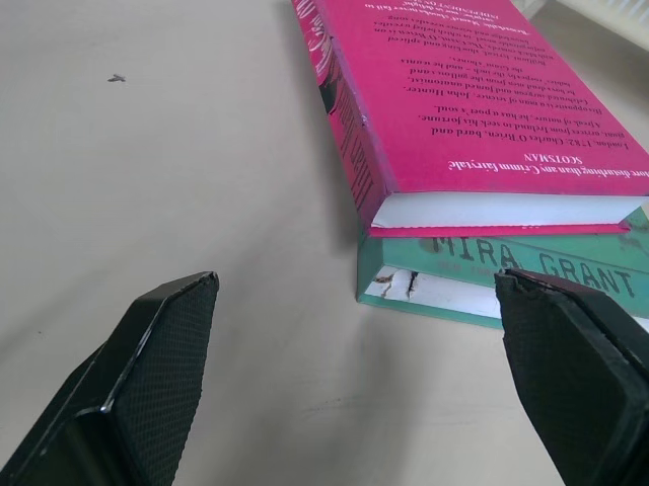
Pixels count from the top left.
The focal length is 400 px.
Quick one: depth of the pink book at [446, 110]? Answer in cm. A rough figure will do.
18 centimeters
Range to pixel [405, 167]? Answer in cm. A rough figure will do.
15 centimeters
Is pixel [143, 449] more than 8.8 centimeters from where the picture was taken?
Nope
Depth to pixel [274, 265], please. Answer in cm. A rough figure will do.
17 centimeters
